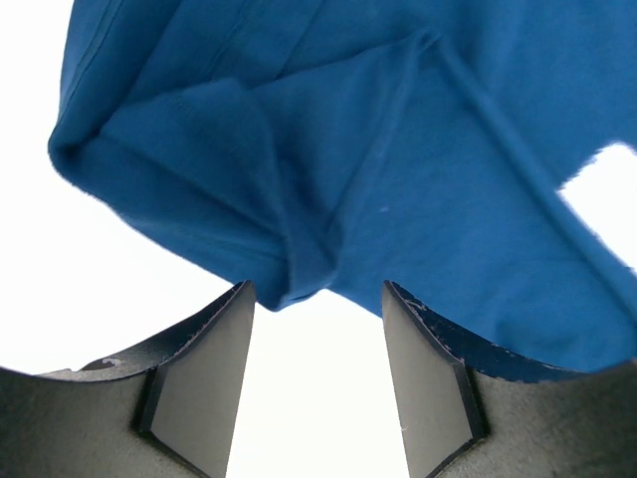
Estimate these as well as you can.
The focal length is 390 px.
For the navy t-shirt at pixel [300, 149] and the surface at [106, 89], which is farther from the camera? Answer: the navy t-shirt at pixel [300, 149]
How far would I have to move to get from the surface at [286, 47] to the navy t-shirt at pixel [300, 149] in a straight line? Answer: 0.044m
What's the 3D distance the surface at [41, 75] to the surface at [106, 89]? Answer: 0.032m
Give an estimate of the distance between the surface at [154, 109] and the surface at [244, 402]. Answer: 0.158m
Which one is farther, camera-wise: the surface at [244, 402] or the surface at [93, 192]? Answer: the surface at [244, 402]
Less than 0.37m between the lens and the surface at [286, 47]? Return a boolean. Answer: true
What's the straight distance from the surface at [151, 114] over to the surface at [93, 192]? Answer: 0.039m
